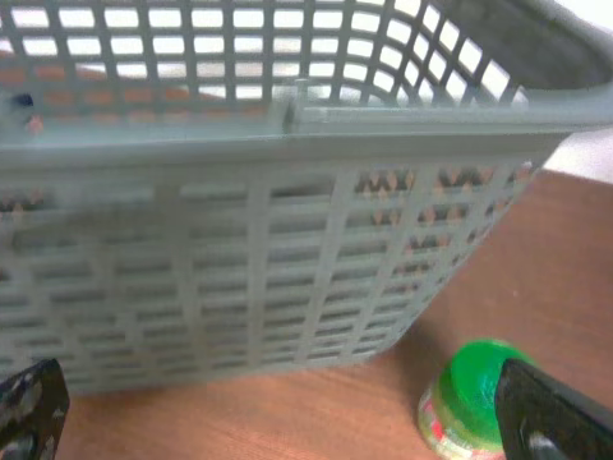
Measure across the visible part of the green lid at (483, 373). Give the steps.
Actual size: about 6.4 cm
Edge pixels: (465, 425), (495, 340)
Size in pixels = sqrt((495 - 465)^2 + (425 - 340)^2) = 90 px
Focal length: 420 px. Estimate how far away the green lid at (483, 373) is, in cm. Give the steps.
Depth = focal length * actual size / size in pixels = 420 * 6.4 / 90 = 29.9 cm
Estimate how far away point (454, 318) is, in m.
0.410
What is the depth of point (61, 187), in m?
0.148
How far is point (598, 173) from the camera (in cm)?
58.8
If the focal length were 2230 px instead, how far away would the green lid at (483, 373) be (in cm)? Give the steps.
Depth = focal length * actual size / size in pixels = 2230 * 6.4 / 90 = 158.6 cm
